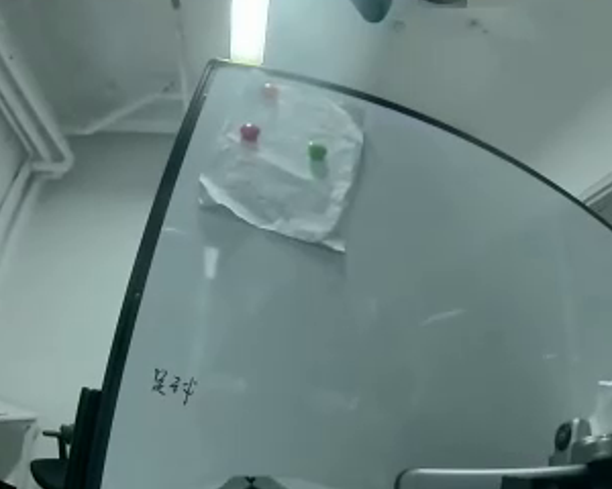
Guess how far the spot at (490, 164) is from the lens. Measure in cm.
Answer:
60.9 centimeters
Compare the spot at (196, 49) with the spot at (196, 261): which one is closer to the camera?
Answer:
The spot at (196, 261)
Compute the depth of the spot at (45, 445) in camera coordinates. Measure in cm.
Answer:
135.3 centimeters
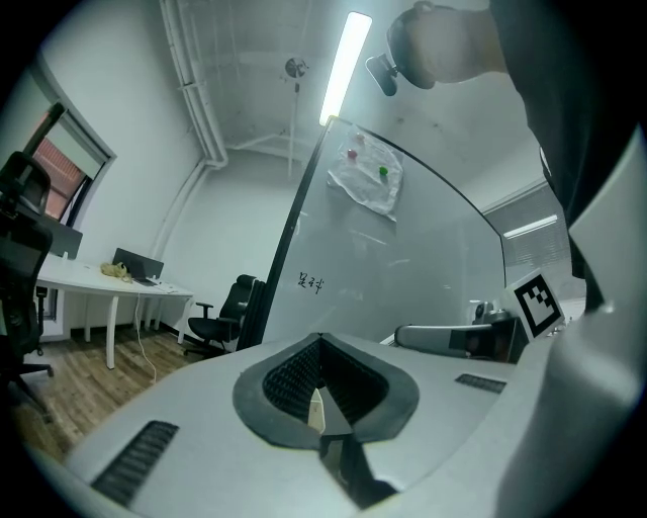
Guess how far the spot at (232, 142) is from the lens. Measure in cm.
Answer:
201.4 centimeters
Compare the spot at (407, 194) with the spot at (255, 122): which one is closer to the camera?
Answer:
The spot at (407, 194)
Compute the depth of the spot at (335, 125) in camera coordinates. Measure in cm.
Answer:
39.7 centimeters
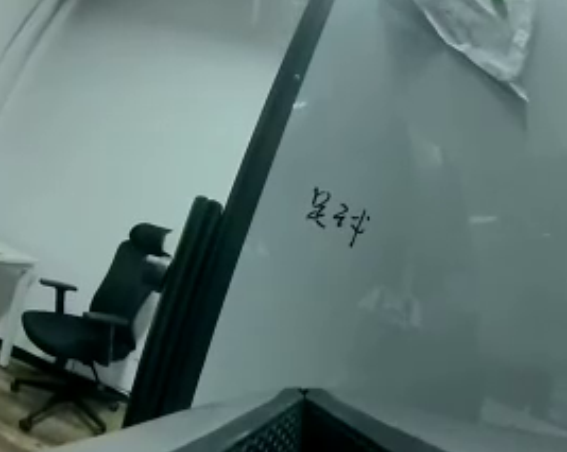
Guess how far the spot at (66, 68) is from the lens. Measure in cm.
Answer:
196.2 centimeters
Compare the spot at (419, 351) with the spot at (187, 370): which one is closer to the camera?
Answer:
The spot at (187, 370)
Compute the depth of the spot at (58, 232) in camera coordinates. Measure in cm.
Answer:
186.4 centimeters
